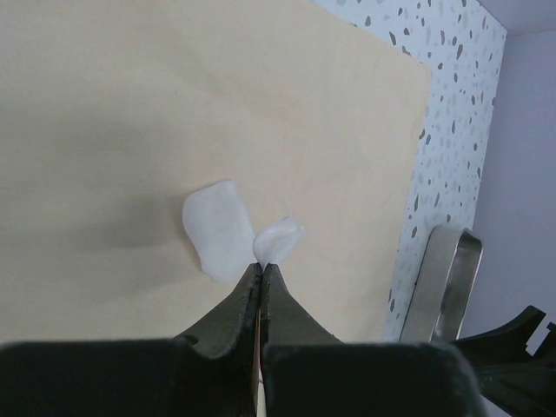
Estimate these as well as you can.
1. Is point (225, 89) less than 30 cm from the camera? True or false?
True.
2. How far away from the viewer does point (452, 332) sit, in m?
0.622 m.
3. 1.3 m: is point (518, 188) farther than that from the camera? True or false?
False.
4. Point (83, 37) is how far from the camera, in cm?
17.0 cm.
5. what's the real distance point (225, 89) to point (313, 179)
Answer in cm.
11.7 cm.
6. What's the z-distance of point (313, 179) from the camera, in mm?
311 mm.
